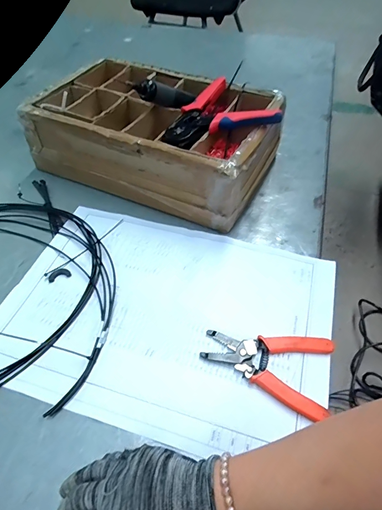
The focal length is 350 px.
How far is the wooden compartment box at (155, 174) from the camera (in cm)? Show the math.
Edges: (23, 103), (261, 182)
Real size ≈ 44.9 cm
Size in pixels = √((261 − 23)² + (182 − 103)²) = 251 px
Depth = focal length × real size ÷ size in pixels = 350 × 44.9 ÷ 251 = 62.6 cm
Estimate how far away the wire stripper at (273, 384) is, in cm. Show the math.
Edges: (206, 335), (334, 344)
Real size ≈ 14.7 cm
Size in pixels = √((334 − 206)² + (344 − 335)²) = 128 px
Depth = focal length × real size ÷ size in pixels = 350 × 14.7 ÷ 128 = 40.2 cm
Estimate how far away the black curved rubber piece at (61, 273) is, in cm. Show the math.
Edges: (47, 278), (70, 271)
Real size ≈ 3.3 cm
Size in pixels = √((70 − 47)² + (278 − 271)²) = 24 px
Depth = focal length × real size ÷ size in pixels = 350 × 3.3 ÷ 24 = 48.1 cm
